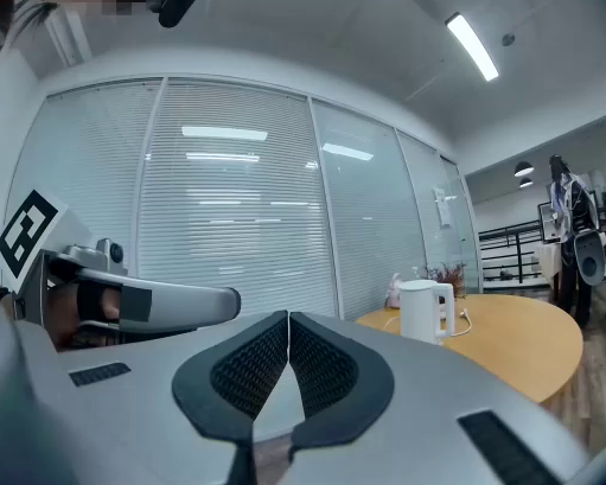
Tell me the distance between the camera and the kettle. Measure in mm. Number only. 494
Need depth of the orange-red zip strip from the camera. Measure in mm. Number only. Not found.
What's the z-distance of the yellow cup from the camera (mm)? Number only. Yellow cup not found.
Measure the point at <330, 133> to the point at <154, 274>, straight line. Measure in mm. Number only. 1453
